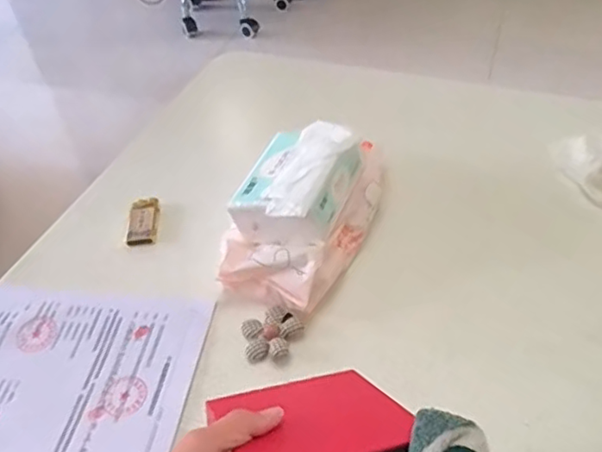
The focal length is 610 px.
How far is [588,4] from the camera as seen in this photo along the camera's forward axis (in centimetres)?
195.3

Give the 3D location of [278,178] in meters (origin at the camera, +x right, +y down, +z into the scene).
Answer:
(-0.023, -0.048, 0.625)

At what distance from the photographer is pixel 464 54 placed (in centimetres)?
207.2

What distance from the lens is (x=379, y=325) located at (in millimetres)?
613

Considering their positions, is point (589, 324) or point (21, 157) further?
point (21, 157)

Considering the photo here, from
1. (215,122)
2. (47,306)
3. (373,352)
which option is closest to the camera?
(373,352)

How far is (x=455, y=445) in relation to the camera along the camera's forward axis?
335mm

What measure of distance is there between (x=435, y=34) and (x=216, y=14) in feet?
2.43

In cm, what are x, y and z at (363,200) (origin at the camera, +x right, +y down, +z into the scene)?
(7.0, -2.8, 67.9)

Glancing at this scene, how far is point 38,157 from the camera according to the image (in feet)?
6.67

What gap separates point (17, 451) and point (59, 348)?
0.11m

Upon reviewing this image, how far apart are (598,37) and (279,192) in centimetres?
178.4

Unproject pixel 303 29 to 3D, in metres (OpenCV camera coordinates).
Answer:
(0.007, -0.661, 2.052)

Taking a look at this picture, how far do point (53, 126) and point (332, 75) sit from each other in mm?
1355

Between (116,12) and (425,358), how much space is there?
6.519 ft

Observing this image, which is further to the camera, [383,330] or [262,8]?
[262,8]

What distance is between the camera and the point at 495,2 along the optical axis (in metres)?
2.03

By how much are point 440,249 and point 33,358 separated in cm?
45.1

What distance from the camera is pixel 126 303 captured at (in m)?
0.66

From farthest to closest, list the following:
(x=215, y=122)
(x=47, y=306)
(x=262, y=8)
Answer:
(x=262, y=8)
(x=215, y=122)
(x=47, y=306)

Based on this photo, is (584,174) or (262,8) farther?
(262,8)

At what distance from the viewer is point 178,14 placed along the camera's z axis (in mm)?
1923

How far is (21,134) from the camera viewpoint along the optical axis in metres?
2.01
